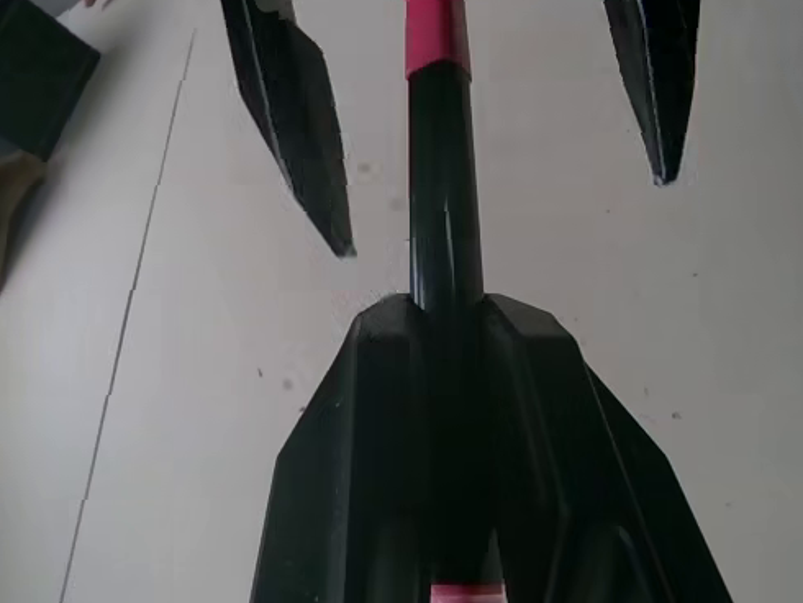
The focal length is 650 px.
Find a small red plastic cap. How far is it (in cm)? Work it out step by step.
Position in the image: (436, 18)
Opposite edges: (407, 7), (464, 7)
Size in pixels = 464 - 407 = 57 px
Actual size ≈ 1.1 cm
Depth = focal length · actual size / size in pixels = 650 · 1.1 / 57 = 12.5 cm
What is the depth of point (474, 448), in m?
0.080
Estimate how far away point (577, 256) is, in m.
0.184
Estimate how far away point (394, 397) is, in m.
0.069
